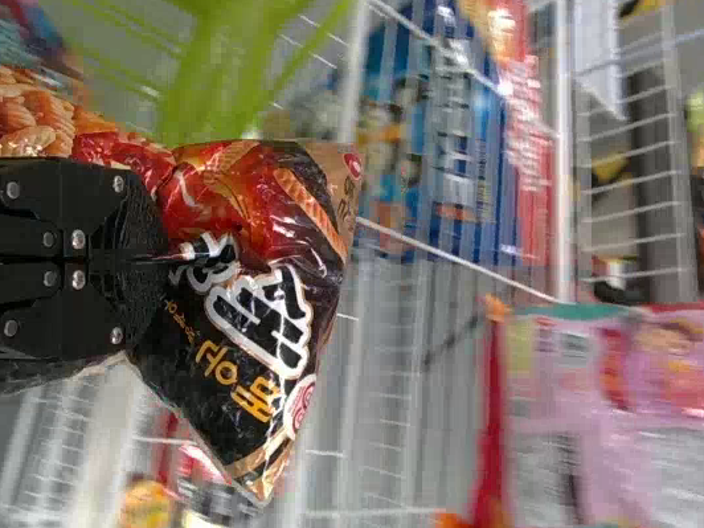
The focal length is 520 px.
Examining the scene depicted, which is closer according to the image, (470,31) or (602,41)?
(470,31)

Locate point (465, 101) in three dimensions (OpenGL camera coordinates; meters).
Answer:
(0.102, 0.148, -0.472)

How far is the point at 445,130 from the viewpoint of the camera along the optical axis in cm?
46.9

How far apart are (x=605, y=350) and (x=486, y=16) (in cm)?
33.3

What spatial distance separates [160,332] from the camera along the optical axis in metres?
0.179

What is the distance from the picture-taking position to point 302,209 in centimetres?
18.7

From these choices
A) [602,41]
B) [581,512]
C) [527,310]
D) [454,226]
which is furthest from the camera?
[602,41]

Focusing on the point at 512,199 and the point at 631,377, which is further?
the point at 512,199

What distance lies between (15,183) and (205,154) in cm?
9.2

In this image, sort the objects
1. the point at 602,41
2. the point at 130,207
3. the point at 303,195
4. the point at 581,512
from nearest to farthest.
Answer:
the point at 130,207 < the point at 303,195 < the point at 581,512 < the point at 602,41

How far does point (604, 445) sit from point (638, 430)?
20mm

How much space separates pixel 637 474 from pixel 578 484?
0.099 feet

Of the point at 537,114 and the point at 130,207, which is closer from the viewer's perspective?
the point at 130,207

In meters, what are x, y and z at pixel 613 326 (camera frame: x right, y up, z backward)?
(0.167, -0.040, -0.335)

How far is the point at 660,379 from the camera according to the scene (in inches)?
11.72

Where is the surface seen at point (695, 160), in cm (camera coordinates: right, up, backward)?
(77.6, 23.5, -117.9)

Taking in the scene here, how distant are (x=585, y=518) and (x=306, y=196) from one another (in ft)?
0.793

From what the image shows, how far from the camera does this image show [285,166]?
189 millimetres

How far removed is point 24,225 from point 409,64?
44.3 cm

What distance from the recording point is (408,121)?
0.485 meters

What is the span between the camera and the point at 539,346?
1.107ft

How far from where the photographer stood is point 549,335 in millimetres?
340

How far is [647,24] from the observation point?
1834 mm
